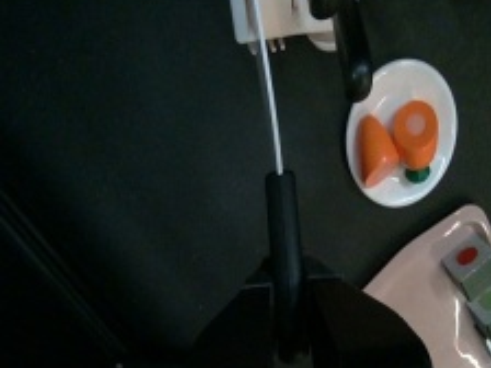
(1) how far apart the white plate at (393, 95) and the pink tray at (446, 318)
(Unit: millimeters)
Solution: 184 mm
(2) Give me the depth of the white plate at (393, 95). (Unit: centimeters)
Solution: 29 cm
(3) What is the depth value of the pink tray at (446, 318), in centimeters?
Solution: 35 cm
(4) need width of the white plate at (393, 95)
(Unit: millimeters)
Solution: 97 mm
